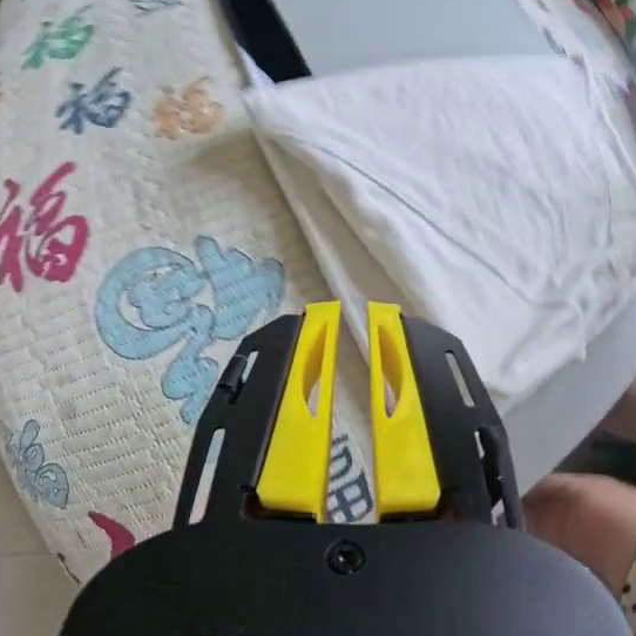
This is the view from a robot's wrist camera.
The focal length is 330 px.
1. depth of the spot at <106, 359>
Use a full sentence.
The spot at <106, 359> is at a depth of 29.8 centimeters.
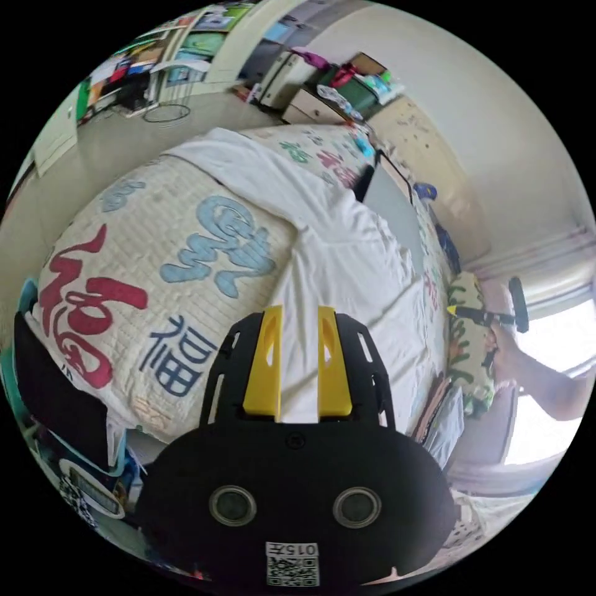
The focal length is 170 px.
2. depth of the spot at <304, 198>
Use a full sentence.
The spot at <304, 198> is at a depth of 43.3 centimeters.
